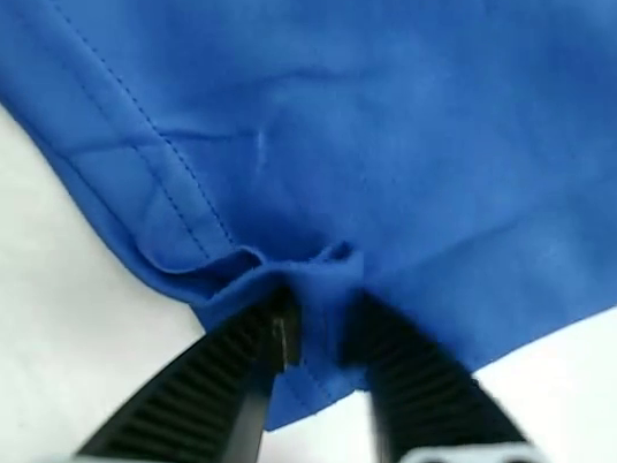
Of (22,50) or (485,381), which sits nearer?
(22,50)

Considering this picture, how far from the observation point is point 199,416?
0.292ft

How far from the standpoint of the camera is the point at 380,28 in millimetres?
122

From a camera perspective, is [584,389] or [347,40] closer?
[347,40]

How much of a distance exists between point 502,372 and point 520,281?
0.033 m

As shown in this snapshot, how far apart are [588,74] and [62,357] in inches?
6.35

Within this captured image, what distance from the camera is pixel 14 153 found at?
0.443ft

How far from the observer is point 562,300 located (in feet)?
0.445

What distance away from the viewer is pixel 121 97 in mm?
128

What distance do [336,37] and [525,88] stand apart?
0.047 metres

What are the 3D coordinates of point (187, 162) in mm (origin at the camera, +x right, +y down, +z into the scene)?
(-31, -17, 132)

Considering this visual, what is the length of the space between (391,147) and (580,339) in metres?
0.079

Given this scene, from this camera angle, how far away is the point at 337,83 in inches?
4.94

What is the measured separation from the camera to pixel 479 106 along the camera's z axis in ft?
0.414

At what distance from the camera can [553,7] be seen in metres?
0.118

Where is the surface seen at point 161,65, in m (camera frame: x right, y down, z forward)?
(-0.035, -0.040, 0.127)

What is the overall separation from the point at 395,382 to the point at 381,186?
53 millimetres

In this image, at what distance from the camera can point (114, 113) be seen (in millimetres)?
129

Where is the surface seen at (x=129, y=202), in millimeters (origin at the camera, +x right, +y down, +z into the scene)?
(-45, -7, 134)

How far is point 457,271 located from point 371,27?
65 mm

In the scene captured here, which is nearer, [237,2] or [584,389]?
[237,2]
